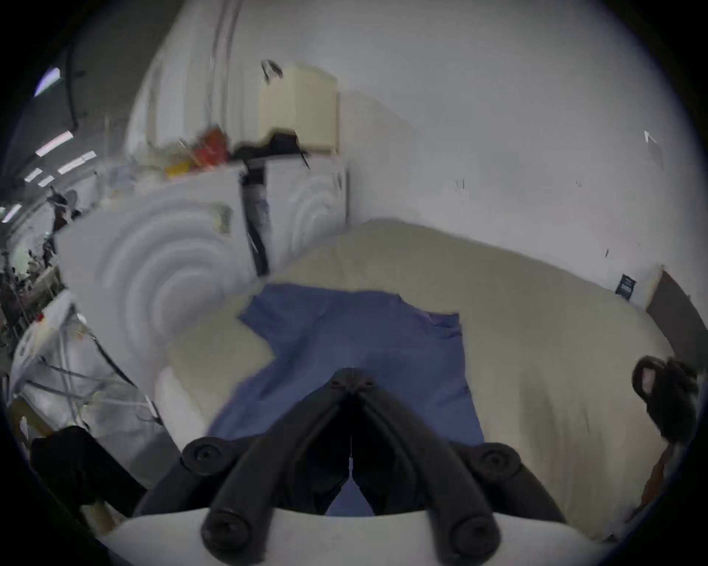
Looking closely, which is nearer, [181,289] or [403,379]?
[403,379]

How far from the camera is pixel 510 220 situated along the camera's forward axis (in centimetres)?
82.9

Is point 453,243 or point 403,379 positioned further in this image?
point 453,243

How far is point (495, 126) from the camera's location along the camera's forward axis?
0.643m

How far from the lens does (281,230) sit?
0.720 m

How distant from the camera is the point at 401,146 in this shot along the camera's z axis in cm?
92.3

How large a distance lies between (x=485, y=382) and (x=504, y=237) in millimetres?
895

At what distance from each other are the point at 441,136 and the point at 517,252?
0.697m

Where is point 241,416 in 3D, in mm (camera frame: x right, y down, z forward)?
(-167, 196, 238)

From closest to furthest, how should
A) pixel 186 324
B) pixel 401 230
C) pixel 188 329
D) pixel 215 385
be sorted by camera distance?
pixel 215 385, pixel 188 329, pixel 186 324, pixel 401 230

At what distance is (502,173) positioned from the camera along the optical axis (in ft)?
2.445

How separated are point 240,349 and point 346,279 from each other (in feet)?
1.071

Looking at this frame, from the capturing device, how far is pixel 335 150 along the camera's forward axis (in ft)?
3.288

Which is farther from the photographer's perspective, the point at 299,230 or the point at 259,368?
the point at 299,230

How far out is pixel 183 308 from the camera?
432mm

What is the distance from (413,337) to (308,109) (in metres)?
1.006

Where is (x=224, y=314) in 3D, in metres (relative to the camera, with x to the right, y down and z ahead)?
(-0.304, 0.072, 0.425)

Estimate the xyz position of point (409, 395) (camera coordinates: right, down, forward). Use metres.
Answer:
(0.085, 0.175, 0.290)

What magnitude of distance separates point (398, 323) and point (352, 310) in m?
0.106

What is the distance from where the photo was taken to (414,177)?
97.5 centimetres

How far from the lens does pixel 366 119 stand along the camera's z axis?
2.999ft

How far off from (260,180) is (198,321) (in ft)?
1.561

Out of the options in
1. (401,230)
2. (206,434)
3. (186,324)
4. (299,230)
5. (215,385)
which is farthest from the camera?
(401,230)
